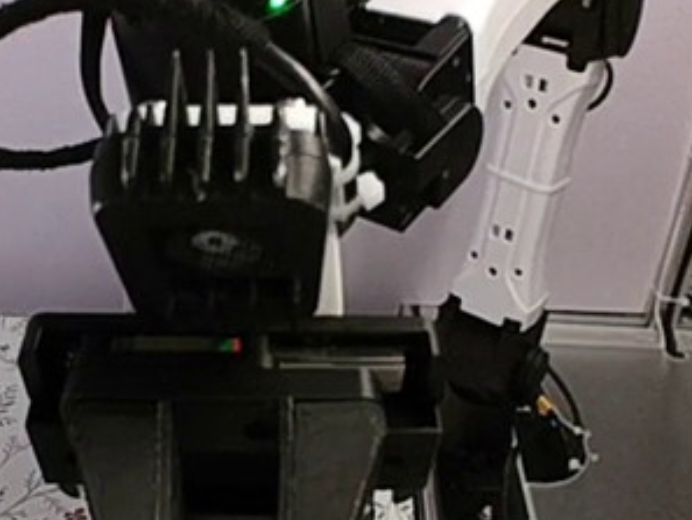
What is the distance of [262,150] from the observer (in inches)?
4.30

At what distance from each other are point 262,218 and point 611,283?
0.785 meters

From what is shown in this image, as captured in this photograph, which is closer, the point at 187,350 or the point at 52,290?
the point at 187,350

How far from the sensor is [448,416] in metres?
0.589

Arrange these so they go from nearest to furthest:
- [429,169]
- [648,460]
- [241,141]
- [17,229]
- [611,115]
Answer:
[241,141] < [429,169] < [648,460] < [611,115] < [17,229]

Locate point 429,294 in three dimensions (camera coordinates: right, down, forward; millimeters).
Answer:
(89, 37, 843)

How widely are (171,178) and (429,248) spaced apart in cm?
71.9

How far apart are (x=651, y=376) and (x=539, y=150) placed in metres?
0.377

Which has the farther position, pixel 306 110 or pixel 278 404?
pixel 278 404

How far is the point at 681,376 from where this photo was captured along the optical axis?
769mm

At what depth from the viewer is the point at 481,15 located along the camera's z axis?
12.75 inches

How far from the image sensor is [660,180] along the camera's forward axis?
30.60 inches

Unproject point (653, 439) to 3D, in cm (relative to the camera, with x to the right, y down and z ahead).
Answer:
(28.5, 16.1, 68.4)

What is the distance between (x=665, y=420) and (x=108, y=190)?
2.324 feet

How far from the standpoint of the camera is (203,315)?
0.144 m

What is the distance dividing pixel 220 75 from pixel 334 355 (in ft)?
0.278

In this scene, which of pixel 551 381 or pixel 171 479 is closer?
pixel 171 479

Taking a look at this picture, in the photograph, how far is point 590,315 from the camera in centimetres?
85.3

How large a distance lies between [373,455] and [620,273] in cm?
73.3

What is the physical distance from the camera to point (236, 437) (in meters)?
0.171

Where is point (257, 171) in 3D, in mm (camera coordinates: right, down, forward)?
(-12, -12, 108)

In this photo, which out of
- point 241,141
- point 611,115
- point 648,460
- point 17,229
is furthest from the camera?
point 17,229

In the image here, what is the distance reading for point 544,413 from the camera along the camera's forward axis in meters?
0.691
